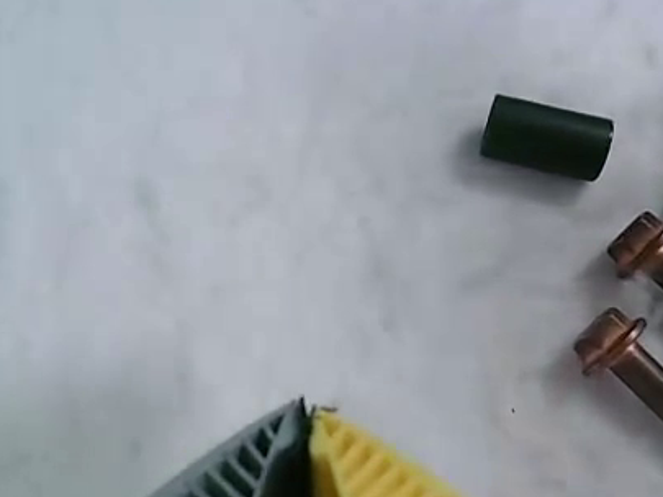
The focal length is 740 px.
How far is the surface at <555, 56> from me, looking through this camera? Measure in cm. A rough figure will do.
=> 21 cm or so.
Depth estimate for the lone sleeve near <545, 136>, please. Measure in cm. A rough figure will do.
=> Its depth is about 19 cm.
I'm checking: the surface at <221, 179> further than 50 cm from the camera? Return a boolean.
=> false
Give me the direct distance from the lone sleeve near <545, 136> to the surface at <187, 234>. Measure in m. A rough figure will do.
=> About 0.09 m apart.
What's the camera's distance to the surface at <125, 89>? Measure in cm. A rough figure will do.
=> Its depth is about 21 cm.
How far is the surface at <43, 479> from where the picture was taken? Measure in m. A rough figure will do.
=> I'd estimate 0.17 m.
